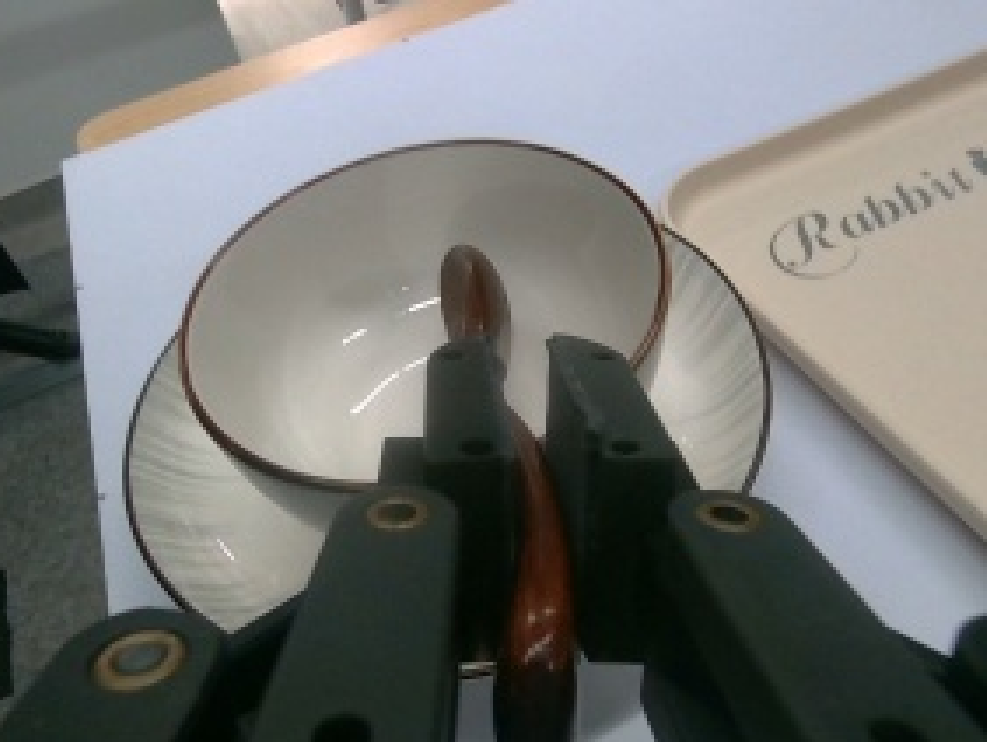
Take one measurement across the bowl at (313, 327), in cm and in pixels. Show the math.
Physical span ≈ 11.5 cm
Opposite edges: (182, 383), (657, 225)
Apparent span = √((657 − 182)² + (383 − 225)²) = 501 px
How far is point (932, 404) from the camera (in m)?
0.220
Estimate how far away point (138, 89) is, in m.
1.631
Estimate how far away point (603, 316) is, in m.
0.199
